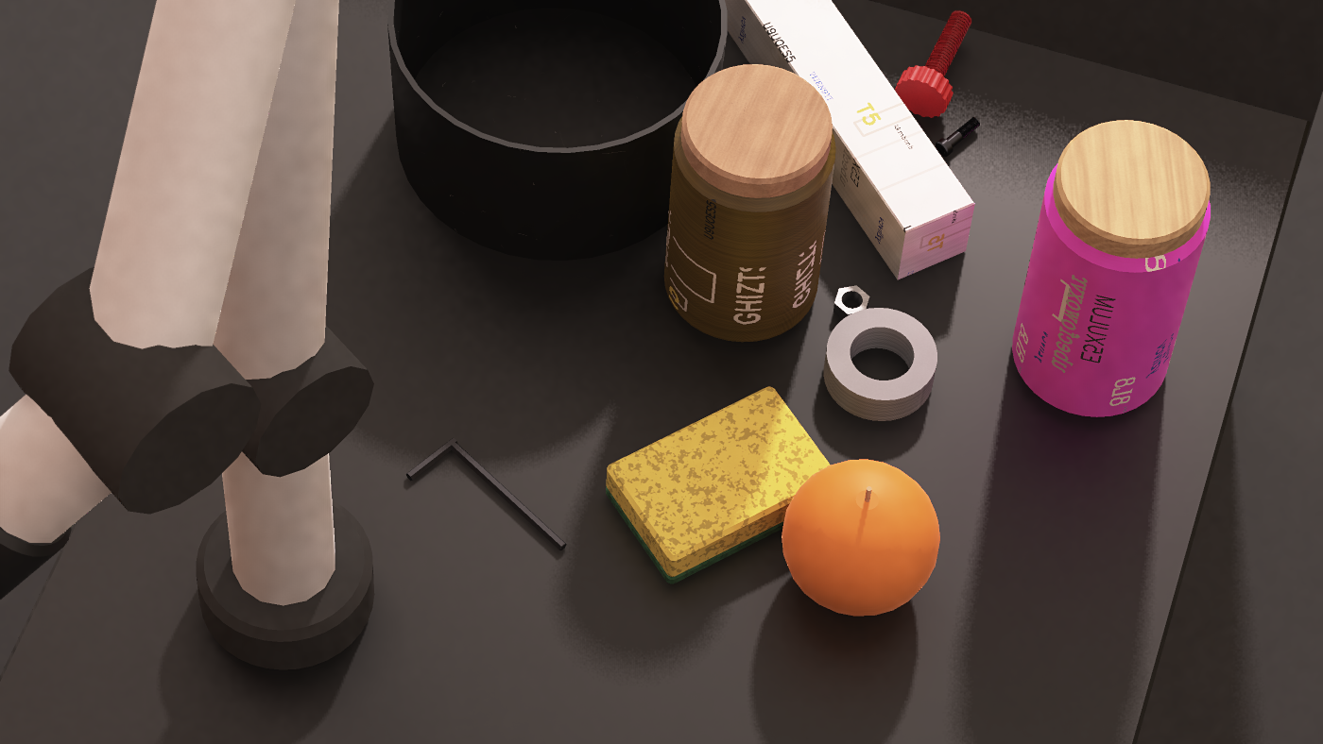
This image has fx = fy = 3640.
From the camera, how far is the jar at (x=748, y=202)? 5.7 ft
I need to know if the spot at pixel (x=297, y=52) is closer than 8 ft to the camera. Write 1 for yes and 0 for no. 1
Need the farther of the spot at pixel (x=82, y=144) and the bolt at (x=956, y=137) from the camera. The spot at pixel (x=82, y=144)
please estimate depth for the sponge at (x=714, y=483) 5.7 ft
